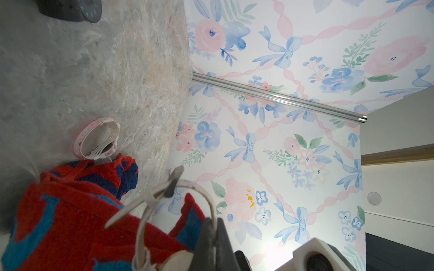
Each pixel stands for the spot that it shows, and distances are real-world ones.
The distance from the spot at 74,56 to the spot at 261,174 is 28.5 in.
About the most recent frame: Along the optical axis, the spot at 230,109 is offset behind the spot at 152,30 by 18.9 in.
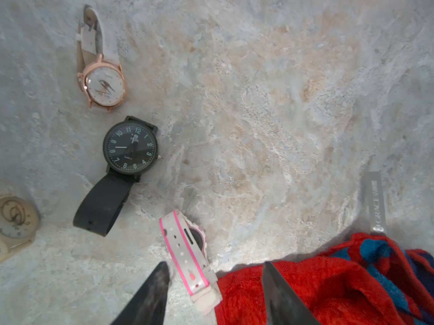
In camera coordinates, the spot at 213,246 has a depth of 6.4 in.
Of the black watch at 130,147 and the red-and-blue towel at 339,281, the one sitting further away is the red-and-blue towel.
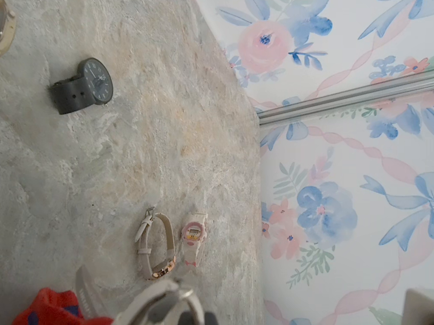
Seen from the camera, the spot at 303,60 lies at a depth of 26.8 in.
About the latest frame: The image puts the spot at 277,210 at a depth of 29.8 in.
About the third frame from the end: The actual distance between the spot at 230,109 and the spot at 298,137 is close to 14.6 in.
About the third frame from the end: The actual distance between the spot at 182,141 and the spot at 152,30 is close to 19.0 in.
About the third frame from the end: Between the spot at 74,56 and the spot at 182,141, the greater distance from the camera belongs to the spot at 182,141.
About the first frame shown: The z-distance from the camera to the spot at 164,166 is 24.2 in.
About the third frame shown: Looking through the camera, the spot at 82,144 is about 9.8 in away.
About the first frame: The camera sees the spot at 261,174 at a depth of 28.8 in.
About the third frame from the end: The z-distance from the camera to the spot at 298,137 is 30.6 in.
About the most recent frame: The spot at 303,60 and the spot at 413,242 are 17.0 in apart.
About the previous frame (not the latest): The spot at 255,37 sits 6.8 in from the camera.
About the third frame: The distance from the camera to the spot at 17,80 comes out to 8.0 in.
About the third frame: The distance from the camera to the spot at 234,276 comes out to 20.3 in.
